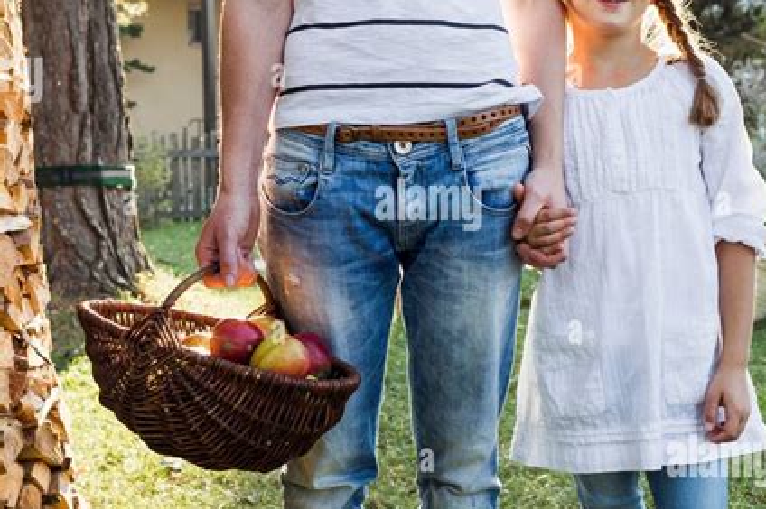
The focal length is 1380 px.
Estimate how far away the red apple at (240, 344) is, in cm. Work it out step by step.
Edge pixels: (210, 339), (264, 339)
Physical size ≈ 8.5 cm
Apparent size = 264 - 210 = 54 px
Depth = focal length * physical size / apparent size = 1380 * 8.5 / 54 = 217.2 cm
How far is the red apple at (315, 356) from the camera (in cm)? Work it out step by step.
Edge pixels: (308, 332), (324, 378)
Physical size ≈ 7.7 cm
Apparent size = sqrt((324 - 308)^2 + (378 - 332)^2) = 49 px
Depth = focal length * physical size / apparent size = 1380 * 7.7 / 49 = 216.9 cm
